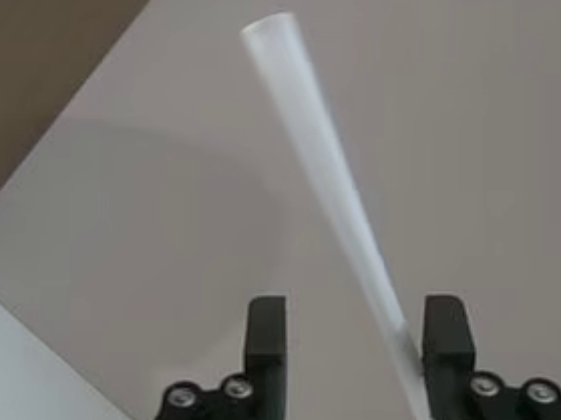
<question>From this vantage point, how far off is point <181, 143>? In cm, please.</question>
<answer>72.9 cm</answer>
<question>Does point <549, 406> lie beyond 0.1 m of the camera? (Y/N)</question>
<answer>Y</answer>
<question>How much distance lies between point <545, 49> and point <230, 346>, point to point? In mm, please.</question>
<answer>383 mm</answer>
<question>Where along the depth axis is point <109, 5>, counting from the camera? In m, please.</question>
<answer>0.697 m</answer>
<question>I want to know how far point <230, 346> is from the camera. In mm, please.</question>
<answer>740 mm</answer>
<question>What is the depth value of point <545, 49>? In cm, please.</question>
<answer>62.1 cm</answer>
